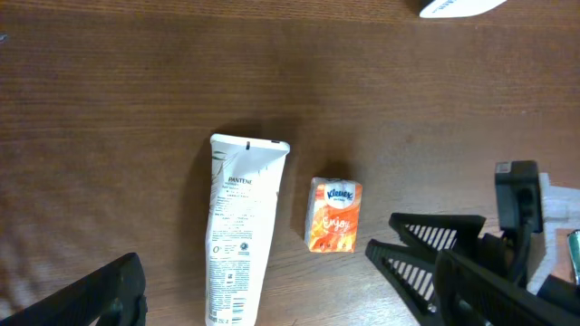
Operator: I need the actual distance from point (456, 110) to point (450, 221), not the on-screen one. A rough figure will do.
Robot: Just about 16 cm.
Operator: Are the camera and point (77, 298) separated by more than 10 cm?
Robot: No.
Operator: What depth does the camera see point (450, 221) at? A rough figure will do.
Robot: About 26 cm.
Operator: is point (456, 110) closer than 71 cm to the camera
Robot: Yes.
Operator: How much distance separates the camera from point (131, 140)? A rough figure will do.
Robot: That's 27 cm.
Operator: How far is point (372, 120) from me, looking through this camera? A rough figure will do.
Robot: Close to 32 cm.
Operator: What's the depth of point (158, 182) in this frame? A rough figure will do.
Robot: 28 cm or so.
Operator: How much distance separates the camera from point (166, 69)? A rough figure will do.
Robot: 26 cm, roughly.
